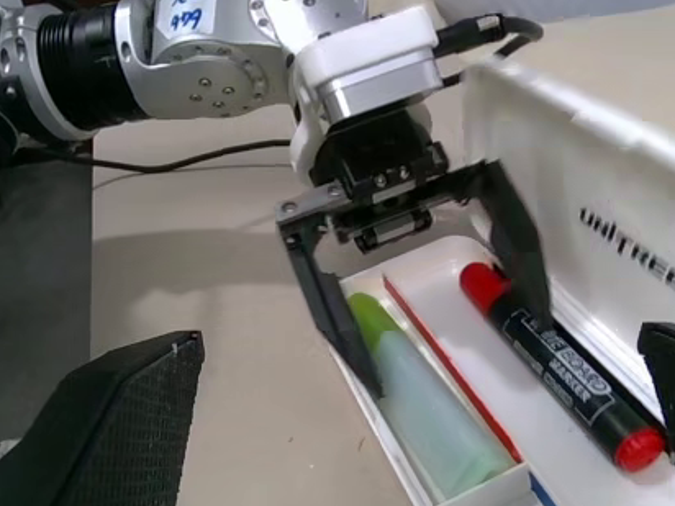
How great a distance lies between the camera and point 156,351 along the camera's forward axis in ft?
0.287

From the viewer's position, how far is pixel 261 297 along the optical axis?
13.74 inches

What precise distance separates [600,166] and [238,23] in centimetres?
16.7

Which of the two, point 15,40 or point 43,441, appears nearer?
point 43,441

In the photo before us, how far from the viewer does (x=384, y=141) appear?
10.60 inches

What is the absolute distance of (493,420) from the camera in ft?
0.827

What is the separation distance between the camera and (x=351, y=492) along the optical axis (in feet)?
0.766

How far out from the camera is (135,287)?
369mm

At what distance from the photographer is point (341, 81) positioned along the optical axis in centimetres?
22.2

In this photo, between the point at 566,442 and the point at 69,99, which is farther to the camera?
the point at 69,99

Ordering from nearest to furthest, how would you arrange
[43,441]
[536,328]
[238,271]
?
[43,441], [536,328], [238,271]

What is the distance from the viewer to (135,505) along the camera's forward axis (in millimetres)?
72

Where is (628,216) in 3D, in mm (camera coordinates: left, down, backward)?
(-110, -14, -239)

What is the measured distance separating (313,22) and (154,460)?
9.71 inches

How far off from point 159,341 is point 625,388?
0.664 ft

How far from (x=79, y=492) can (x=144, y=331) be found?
281mm

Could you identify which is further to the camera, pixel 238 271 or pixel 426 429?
pixel 238 271

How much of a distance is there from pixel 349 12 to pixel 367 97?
0.088m

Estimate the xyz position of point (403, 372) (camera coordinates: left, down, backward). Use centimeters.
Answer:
(-2.9, 5.2, -27.5)

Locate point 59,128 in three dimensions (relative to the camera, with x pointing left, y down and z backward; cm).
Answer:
(13.8, -6.2, -33.3)

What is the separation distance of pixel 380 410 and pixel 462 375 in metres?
0.040

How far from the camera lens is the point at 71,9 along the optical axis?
1.169 feet

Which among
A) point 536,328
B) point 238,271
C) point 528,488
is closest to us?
point 528,488
